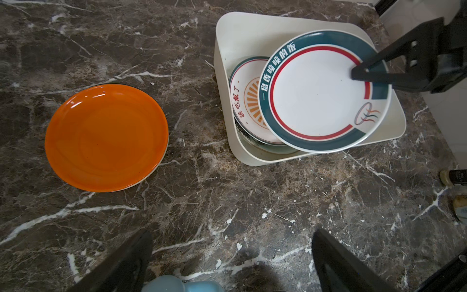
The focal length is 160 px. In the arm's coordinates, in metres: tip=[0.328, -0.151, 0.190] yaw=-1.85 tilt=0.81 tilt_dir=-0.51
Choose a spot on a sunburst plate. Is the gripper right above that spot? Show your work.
Sunburst plate: pixel (246, 101)
Going straight down, the gripper lands at: (202, 216)
Gap right in the image ≈ 0.070 m
Gap up in the image ≈ 0.191 m
Image right, in the arm's axes = (cos(yaw), sin(yaw)) = (cos(-1.85), sin(-1.85)) = (-0.276, -0.961)
Image up, in the arm's axes = (-sin(yaw), cos(yaw)) = (0.961, -0.276)
Move = gap right × image right + gap up × image up = 0.070 × (-0.276, -0.961) + 0.191 × (0.961, -0.276) = (0.164, -0.120) m
Goal = tip + move = (0.328, -0.151) + (0.164, -0.120) = (0.492, -0.271) m
Length of the move = √(0.164² + (-0.120)²) = 0.203 m
Lined up (within 0.02 m)? 0.203 ≥ 0.02, so no
